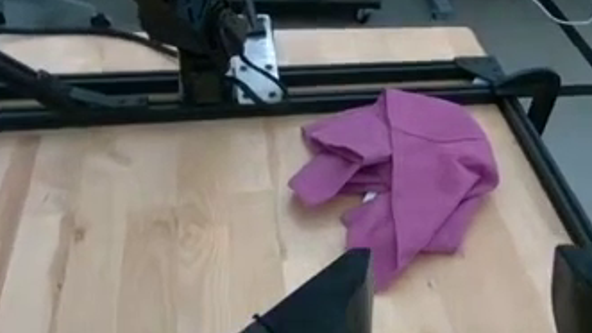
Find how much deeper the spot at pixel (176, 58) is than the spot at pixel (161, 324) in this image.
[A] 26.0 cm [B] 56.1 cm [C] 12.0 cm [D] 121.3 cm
A
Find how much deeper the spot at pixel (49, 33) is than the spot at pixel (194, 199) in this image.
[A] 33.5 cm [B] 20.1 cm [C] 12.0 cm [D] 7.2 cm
B
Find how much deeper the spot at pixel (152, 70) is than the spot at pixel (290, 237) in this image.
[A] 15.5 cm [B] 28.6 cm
A
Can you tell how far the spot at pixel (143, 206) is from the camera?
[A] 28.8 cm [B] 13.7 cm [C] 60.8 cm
C
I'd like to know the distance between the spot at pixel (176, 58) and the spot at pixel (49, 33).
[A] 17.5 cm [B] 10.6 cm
A
